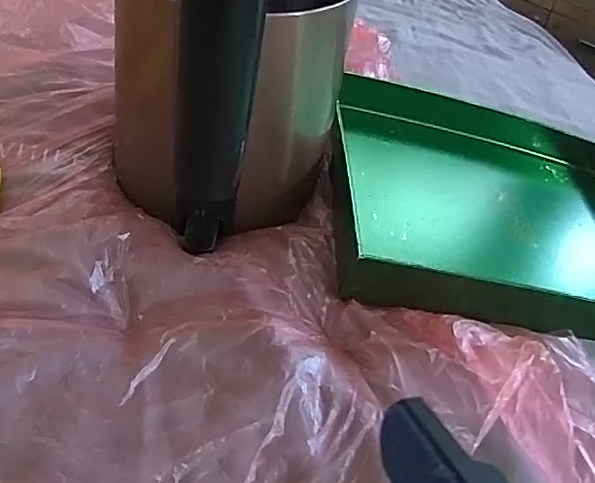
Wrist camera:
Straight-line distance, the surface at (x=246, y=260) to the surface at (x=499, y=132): 30.4 cm.
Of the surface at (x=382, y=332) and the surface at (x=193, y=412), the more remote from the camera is the surface at (x=382, y=332).
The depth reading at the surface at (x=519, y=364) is 27.4 cm.
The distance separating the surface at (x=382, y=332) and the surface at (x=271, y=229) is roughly 9.8 cm.
